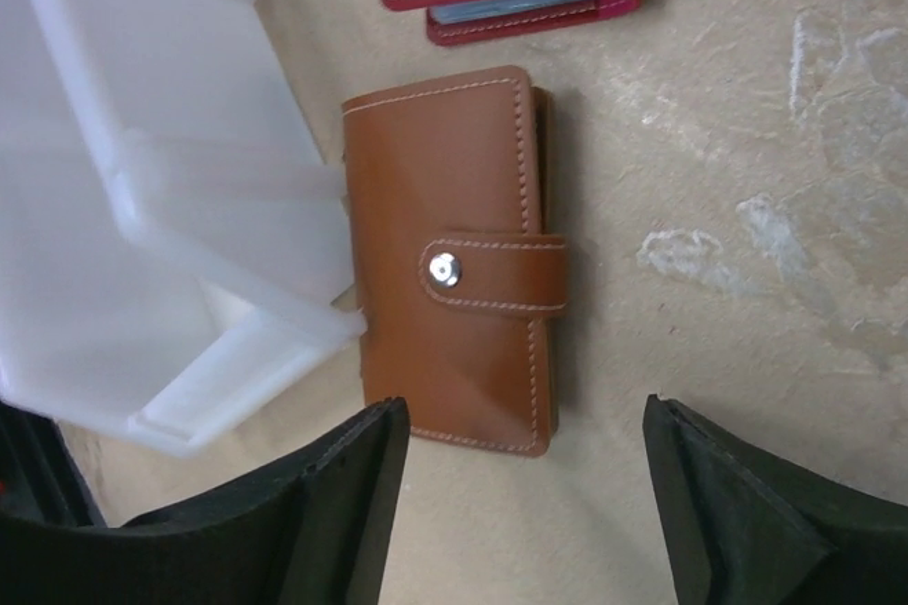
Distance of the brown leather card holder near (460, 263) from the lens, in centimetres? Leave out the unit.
16.2
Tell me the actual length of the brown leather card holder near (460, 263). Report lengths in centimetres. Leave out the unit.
10.2
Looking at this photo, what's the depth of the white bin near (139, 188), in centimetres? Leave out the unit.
14.8
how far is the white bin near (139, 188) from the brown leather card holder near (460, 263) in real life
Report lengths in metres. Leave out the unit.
0.082
